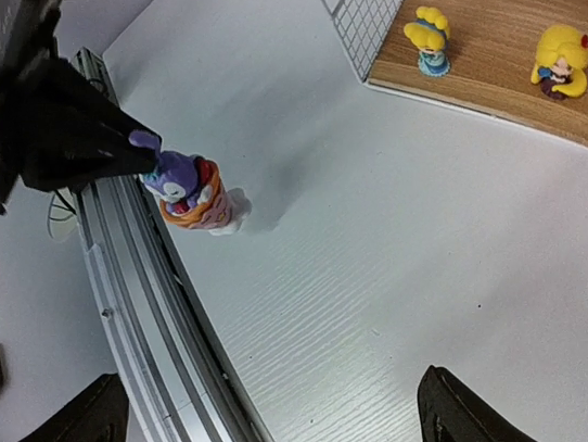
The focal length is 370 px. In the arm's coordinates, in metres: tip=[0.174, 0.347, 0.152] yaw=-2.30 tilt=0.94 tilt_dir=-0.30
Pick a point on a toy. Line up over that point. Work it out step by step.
Toy: pixel (429, 33)
Spot straight below the gripper: (390, 360)
Offset right in the picture ~ 0.066 m
Offset up in the picture ~ 0.199 m
Picture right, in the arm's axes = (cos(yaw), sin(yaw)) = (cos(-2.30), sin(-2.30)) = (-0.666, -0.746)
Picture up, in the arm's axes = (-sin(yaw), cos(yaw)) = (0.746, -0.666)
Move = offset right * picture right + offset up * picture up = 0.066 * (-0.666, -0.746) + 0.199 * (0.746, -0.666) = (0.104, -0.182) m
Target = tip + move = (0.174, 0.347) + (0.104, -0.182) = (0.278, 0.165) m
Length of the move = sqrt(0.104**2 + (-0.182)**2) = 0.210 m
Lined up already (within 0.02 m)? 0.210 >= 0.02, so no
